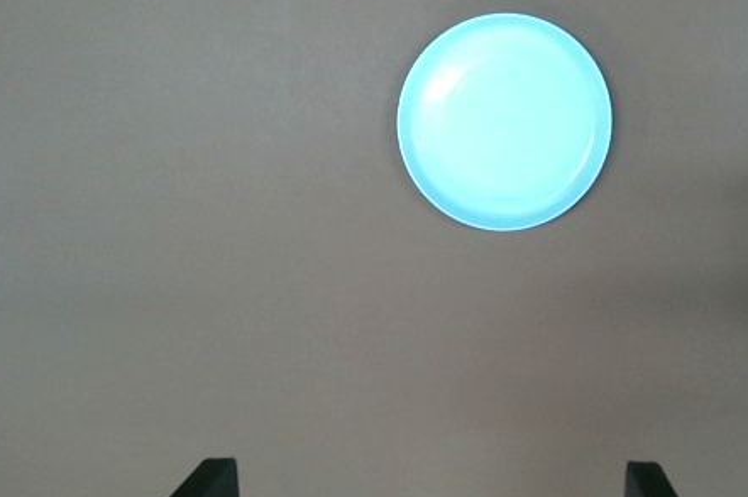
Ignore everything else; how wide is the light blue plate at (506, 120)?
Roughly 18.3 cm.

